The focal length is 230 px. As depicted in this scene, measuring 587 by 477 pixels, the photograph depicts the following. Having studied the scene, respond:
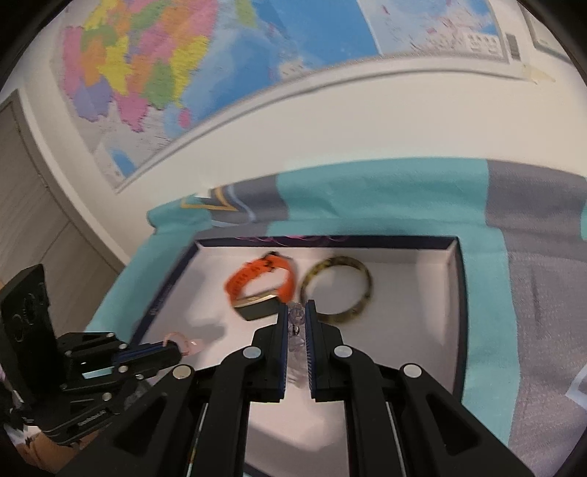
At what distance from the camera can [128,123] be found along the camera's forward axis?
0.984 ft

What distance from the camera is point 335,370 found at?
7.4 centimetres

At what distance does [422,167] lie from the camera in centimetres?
19.3

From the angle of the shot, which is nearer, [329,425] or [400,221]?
[329,425]

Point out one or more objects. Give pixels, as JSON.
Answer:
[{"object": "watch", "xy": [260, 286]}, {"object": "clear bead bracelet", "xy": [296, 332]}, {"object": "bangle", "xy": [336, 289]}]

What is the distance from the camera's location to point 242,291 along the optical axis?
221mm

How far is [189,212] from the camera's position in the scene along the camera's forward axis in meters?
0.409

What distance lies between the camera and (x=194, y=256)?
28.3 centimetres

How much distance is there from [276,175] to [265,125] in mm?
70

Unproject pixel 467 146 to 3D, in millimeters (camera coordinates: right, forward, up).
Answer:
(177, 160, 110)

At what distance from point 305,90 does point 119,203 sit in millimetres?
750

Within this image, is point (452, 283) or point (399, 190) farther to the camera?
point (399, 190)

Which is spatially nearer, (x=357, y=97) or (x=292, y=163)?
(x=357, y=97)

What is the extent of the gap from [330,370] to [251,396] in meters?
0.030

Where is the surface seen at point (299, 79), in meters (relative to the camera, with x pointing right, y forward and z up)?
(0.005, 0.183, 0.181)

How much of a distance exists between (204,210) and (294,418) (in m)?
0.370

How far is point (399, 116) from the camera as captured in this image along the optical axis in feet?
0.575

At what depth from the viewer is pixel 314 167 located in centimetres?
26.0
